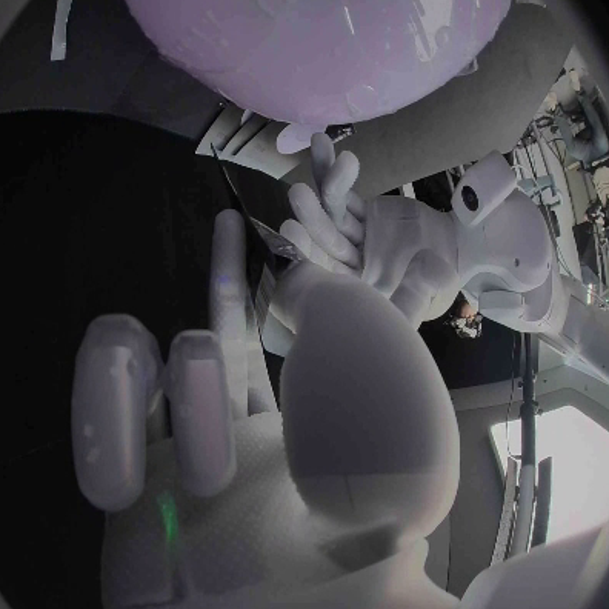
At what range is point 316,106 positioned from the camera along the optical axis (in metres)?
0.070

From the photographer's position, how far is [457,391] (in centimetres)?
225.9

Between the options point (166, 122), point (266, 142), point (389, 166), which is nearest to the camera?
point (166, 122)

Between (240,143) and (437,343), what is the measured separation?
2.877 meters

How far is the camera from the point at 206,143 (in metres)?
0.235

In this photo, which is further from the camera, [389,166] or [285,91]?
[389,166]

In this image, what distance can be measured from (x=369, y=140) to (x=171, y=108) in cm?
33.9

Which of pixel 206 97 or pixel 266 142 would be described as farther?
pixel 266 142

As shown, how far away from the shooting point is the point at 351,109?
0.070 meters

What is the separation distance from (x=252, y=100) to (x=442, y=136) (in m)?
0.475

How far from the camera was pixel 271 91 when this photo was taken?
63 mm

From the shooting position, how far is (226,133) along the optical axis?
234 millimetres

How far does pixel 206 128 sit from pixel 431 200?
6.618 ft

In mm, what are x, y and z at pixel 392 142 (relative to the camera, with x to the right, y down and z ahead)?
(187, -266, 362)

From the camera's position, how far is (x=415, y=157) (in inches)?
16.54

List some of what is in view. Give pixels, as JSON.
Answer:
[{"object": "balloon", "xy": [303, 28]}]

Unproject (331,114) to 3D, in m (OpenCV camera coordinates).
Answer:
(0.013, -0.064, 0.074)

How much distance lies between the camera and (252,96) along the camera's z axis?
0.067 m
